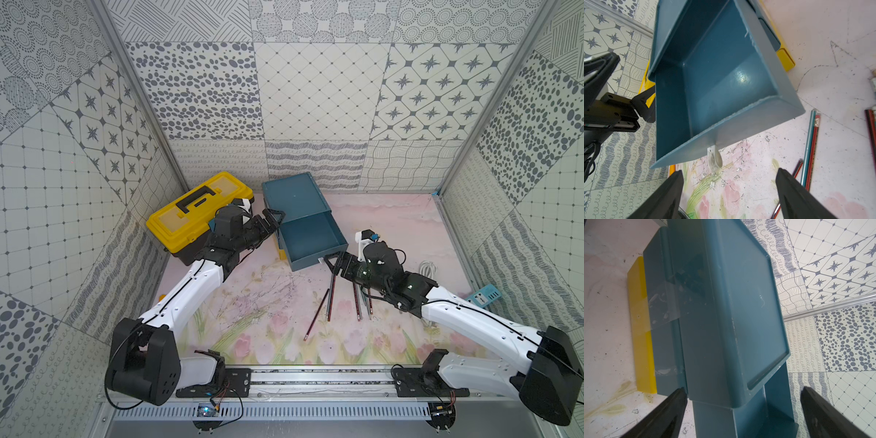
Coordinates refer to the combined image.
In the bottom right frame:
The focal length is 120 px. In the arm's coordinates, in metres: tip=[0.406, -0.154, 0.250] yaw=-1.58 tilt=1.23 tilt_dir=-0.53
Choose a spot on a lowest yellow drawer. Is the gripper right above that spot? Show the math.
Lowest yellow drawer: pixel (641, 332)
Going straight down, the gripper lands at: (730, 395)
Offset right in the image ≈ -0.039 m
Offset up in the image ≈ 0.082 m
Image right, in the arm's axes = (cos(yaw), sin(yaw)) = (cos(-1.58), sin(-1.58)) = (-0.009, -1.000)
Image up, in the arm's axes = (-sin(yaw), cos(yaw)) = (1.000, -0.009)
Move = offset right * image right + offset up * image up = -0.039 * (-0.009, -1.000) + 0.082 * (1.000, -0.009) = (0.082, 0.038) m
Goal = tip + move = (0.406, -0.154) + (0.082, 0.038) = (0.488, -0.116) m
Length of the move = sqrt(0.082^2 + 0.038^2) = 0.090 m
Lined up (within 0.02 m)? 0.090 >= 0.02, so no
